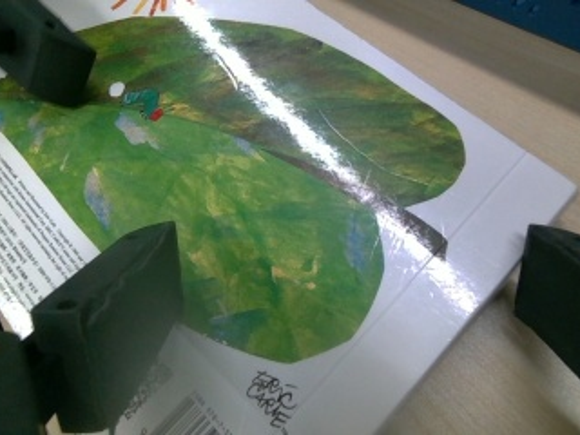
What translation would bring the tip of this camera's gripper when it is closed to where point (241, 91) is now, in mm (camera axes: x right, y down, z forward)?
(-29, -42, 1)

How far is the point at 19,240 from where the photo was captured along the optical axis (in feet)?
0.35

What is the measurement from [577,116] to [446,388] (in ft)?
0.31

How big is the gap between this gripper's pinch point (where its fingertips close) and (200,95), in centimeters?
5.8

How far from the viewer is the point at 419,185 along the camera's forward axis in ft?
0.31

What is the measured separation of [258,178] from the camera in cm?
10.0

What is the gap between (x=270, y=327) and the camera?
0.09m

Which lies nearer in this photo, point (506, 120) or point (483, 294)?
point (483, 294)

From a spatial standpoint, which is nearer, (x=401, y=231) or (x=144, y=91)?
(x=401, y=231)

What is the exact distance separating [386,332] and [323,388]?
18 mm

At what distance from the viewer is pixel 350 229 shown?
0.302ft

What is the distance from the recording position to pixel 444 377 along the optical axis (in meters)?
0.10

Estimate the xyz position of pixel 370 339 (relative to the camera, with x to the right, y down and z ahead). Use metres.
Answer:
(0.017, 0.026, 0.083)

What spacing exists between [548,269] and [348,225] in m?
0.04

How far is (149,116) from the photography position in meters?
0.12

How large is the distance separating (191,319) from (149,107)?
63mm

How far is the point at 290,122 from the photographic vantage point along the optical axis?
0.346 ft

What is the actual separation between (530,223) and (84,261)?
4.25 inches

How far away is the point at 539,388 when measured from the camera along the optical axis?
3.68 inches

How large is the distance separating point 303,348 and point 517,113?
105mm

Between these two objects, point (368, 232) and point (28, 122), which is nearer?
point (368, 232)

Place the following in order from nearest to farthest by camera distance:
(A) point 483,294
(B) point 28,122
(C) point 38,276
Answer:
(A) point 483,294
(C) point 38,276
(B) point 28,122

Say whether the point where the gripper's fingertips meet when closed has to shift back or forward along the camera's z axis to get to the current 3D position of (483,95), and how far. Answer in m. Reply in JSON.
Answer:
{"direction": "forward", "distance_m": 0.021}

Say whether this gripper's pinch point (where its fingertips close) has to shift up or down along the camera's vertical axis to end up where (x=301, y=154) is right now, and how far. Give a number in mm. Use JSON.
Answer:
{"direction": "up", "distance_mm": 22}

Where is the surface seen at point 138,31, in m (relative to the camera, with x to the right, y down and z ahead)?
(-0.051, -0.063, 0.135)

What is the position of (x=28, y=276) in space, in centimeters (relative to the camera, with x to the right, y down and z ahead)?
(-6.7, 1.5, 10.4)

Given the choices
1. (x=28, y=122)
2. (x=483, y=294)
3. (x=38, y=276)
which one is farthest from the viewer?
(x=28, y=122)
